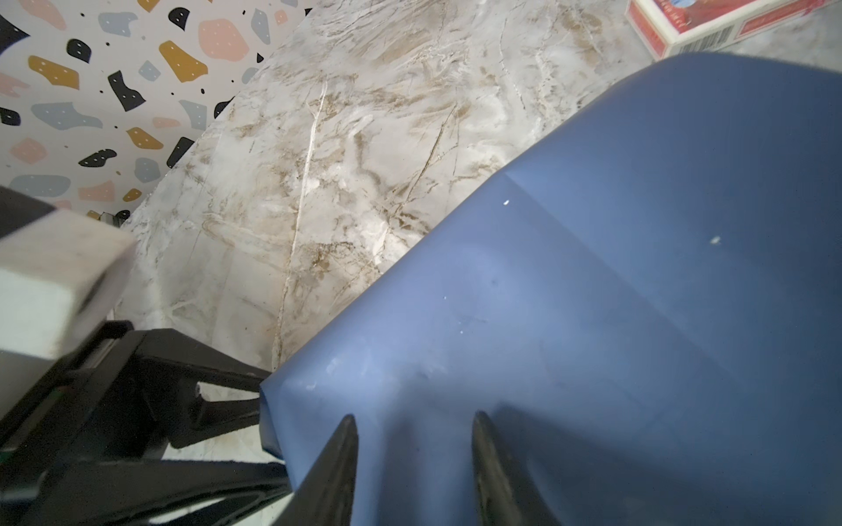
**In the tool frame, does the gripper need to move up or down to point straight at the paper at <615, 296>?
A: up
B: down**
A

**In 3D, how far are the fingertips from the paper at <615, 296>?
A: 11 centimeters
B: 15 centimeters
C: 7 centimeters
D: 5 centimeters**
C

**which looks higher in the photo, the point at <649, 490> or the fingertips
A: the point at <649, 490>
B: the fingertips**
B

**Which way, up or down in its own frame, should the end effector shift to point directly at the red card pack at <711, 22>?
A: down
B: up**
B

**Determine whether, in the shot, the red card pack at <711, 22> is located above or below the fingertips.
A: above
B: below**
A

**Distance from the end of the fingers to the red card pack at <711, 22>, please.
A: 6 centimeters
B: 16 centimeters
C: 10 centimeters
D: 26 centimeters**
D

